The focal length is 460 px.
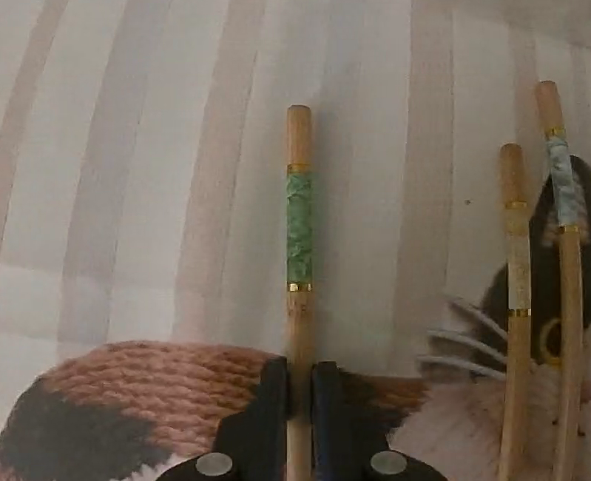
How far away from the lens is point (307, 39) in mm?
142

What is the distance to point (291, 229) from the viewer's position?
13.0 centimetres

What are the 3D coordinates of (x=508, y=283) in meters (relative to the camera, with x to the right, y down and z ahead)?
(0.068, 0.013, 0.133)

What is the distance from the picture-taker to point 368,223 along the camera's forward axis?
13.5 cm

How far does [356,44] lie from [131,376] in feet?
0.42

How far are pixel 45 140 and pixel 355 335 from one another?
12.1cm

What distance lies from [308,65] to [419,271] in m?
0.07

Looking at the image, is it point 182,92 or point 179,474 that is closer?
point 179,474

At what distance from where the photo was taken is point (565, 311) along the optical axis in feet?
0.42

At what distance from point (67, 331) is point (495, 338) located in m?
0.14

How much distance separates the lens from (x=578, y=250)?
5.14 inches

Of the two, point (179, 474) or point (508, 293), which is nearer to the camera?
point (179, 474)

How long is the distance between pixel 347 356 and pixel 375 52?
99mm

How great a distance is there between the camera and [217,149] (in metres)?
0.14

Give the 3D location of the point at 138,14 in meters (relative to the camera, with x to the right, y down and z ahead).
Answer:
(-0.056, -0.082, 0.143)

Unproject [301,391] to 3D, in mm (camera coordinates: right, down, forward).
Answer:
(2, 43, 124)

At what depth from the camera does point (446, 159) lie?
138 millimetres

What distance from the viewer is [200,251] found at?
0.13 metres

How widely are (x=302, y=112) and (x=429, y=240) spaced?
0.06 m

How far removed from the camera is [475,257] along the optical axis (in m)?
0.13

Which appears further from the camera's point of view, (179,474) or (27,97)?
(27,97)
